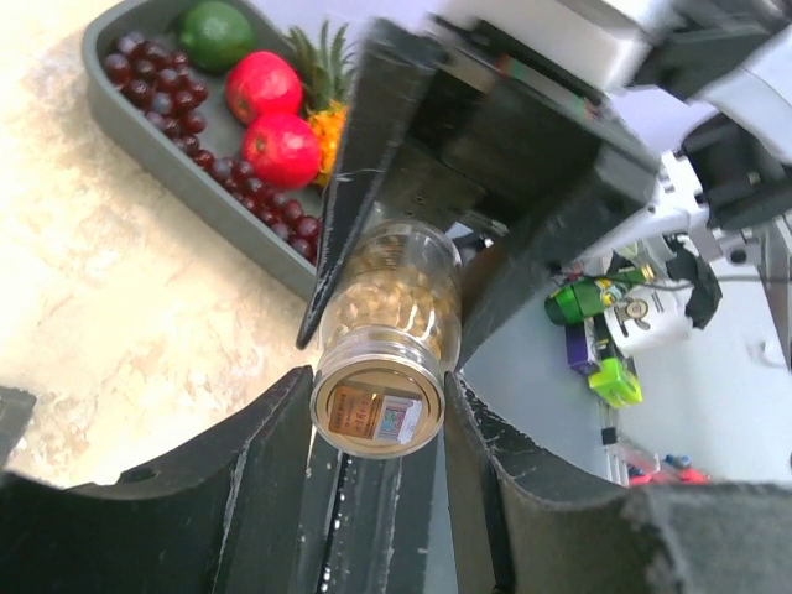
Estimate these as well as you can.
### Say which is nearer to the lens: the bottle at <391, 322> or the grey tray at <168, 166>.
the bottle

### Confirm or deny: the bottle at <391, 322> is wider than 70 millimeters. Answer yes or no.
no

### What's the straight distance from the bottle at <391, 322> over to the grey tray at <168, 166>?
~345 millimeters

